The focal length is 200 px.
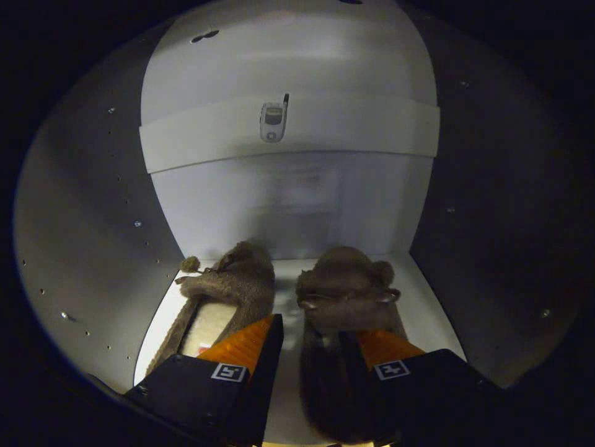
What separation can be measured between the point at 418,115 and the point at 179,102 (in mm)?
255

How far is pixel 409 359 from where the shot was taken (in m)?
0.058

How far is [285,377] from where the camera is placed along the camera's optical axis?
0.119m

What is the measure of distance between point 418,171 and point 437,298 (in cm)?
17.2

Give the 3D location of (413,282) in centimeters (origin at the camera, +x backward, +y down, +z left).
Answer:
(-20.6, 8.1, -13.9)

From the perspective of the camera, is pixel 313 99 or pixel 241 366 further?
pixel 313 99

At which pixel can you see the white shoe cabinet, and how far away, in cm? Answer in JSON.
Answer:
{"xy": [293, 199], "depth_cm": 22.2}

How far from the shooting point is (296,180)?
20.9cm

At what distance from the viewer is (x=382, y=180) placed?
0.206 metres

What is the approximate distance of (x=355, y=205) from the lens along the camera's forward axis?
0.738ft

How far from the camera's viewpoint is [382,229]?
0.244 meters

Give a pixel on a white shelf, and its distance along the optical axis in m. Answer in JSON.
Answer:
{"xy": [355, 131], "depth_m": 0.177}

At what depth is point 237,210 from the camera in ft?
0.755

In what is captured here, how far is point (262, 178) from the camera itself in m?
0.207

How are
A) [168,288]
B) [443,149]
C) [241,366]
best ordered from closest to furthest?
1. [241,366]
2. [443,149]
3. [168,288]

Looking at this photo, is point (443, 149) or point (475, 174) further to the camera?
point (443, 149)

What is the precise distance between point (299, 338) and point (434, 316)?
0.144 metres

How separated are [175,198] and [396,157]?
26.3cm

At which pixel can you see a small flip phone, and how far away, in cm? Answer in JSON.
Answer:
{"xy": [273, 121], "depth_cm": 17.3}

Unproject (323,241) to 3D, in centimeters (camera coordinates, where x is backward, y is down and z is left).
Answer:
(-25.6, 2.7, -3.3)
